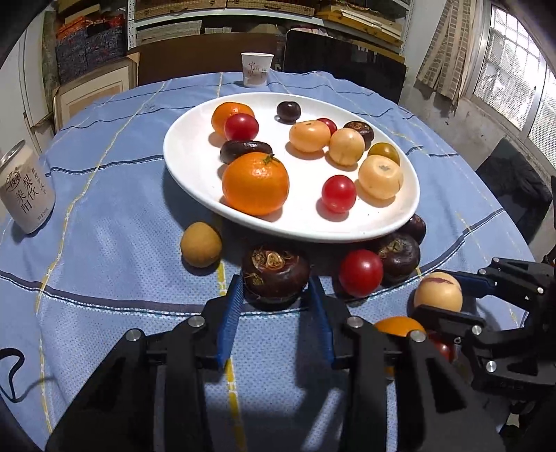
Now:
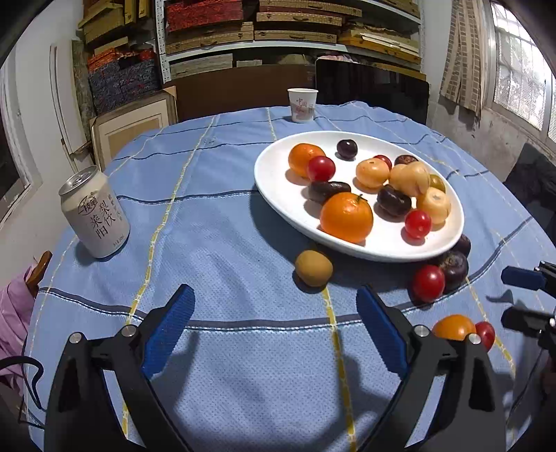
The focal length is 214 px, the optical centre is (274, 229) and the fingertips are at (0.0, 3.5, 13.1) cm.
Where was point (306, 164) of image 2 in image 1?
[224, 122]
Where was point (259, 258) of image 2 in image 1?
[157, 229]
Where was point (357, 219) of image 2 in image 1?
[263, 185]
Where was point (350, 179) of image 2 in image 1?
[283, 144]
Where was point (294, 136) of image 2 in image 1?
[229, 96]
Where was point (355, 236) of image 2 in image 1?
[259, 208]
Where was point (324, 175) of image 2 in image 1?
[243, 134]
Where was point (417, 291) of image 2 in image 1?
[344, 281]
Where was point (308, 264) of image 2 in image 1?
[192, 240]
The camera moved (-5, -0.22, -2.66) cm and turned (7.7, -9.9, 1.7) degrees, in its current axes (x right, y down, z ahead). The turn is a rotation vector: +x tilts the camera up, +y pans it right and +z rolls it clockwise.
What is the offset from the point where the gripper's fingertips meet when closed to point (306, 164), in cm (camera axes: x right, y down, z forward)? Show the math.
In image 1: (224, 122)
Lens distortion: too large to triangulate
Estimated depth ≈ 23.4 cm
Right of the camera ≈ 3.6 cm
Down from the camera ≈ -7.3 cm
From the fingertips = (right, down, depth) − fingertips = (3.6, -7.3, 23.4) − (0.0, 3.5, 13.1) = (3.6, -10.8, 10.3) cm
If I closed now, would that point be between the fingertips? no
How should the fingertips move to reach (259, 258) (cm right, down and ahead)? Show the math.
In image 1: (157, 229)
Lens distortion: too large to triangulate
Estimated depth ≈ 18.5 cm
Right of the camera = (x − centre x) × depth ÷ focal length = (259 − 274) × 18.5 ÷ 214 = -1.3 cm
Down from the camera = (y − centre y) × depth ÷ focal length = (258 − 229) × 18.5 ÷ 214 = 2.5 cm
From the fingertips = (right, down, depth) − fingertips = (-1.3, 2.5, 18.5) − (0.0, 3.5, 13.1) = (-1.3, -1.0, 5.4) cm
If I closed now, would that point be between the fingertips? no
